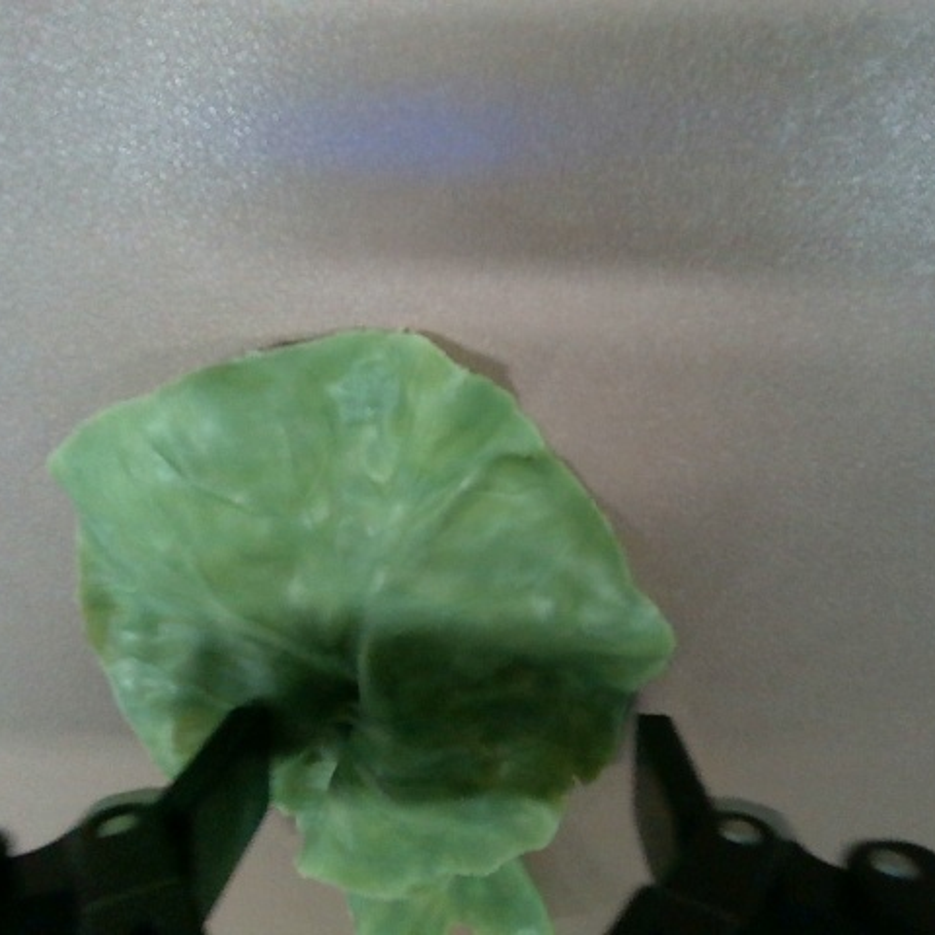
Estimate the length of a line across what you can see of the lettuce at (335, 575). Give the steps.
Real size ≈ 10.8 cm
Edge pixels: (193, 374), (530, 851)
Apparent size = √((530 − 193)² + (851 − 374)²) = 584 px
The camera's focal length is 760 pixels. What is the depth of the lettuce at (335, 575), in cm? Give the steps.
Distance from the camera = focal length × real size ÷ apparent size = 760 × 10.8 ÷ 584 = 14.1 cm
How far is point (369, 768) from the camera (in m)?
0.144
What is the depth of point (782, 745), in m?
0.158
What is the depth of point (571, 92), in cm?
10.8
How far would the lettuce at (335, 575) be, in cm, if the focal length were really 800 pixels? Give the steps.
Distance from the camera = focal length × real size ÷ apparent size = 800 × 10.8 ÷ 584 = 14.8 cm
